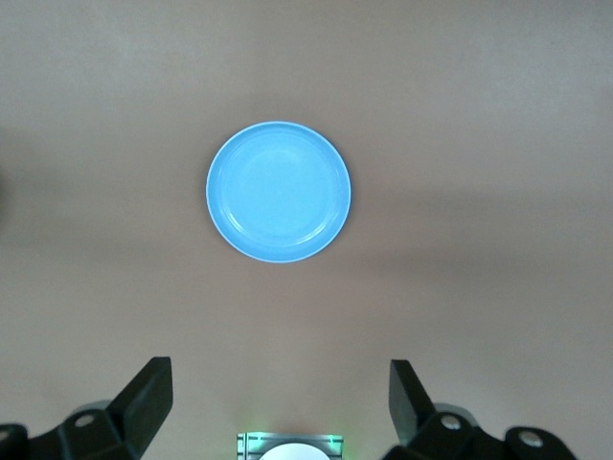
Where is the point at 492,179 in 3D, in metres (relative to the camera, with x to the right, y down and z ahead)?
(0.264, -0.074, 0.529)

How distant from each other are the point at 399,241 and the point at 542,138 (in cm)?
24.2

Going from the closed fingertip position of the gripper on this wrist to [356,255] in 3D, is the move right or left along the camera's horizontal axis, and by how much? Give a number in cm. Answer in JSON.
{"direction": "right", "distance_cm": 8.3}

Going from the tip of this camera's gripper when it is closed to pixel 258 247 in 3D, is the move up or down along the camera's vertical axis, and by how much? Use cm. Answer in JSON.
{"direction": "up", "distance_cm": 3.6}

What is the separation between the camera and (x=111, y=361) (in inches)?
24.31

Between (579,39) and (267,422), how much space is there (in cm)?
75.2

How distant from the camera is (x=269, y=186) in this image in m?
0.521

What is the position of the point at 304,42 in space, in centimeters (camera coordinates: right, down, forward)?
(-0.6, -24.0, 46.9)

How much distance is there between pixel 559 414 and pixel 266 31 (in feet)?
2.620

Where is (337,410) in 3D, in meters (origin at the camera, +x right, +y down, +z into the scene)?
(0.051, 0.319, 0.657)

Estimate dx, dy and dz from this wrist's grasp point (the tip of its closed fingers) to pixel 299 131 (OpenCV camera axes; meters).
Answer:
(-0.002, -0.192, 0.328)

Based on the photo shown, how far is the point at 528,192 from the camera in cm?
53.5

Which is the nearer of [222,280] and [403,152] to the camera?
[403,152]

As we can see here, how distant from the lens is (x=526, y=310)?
596 millimetres

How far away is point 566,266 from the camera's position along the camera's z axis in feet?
1.879

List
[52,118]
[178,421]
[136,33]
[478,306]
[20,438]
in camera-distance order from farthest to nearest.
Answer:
1. [178,421]
2. [478,306]
3. [52,118]
4. [136,33]
5. [20,438]

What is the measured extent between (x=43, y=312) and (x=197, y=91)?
1.411 ft

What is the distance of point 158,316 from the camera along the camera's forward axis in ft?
1.937

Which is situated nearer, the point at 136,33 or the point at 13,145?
the point at 136,33

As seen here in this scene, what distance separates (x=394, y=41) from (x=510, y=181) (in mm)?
257

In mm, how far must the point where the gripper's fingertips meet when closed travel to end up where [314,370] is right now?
497

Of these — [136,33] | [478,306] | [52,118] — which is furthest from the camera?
[478,306]

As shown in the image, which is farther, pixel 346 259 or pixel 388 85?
pixel 346 259

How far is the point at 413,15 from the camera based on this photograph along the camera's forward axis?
46.2 centimetres

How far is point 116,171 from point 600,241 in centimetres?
72.3

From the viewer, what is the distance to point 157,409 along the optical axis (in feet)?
0.443

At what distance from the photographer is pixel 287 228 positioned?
53.8cm
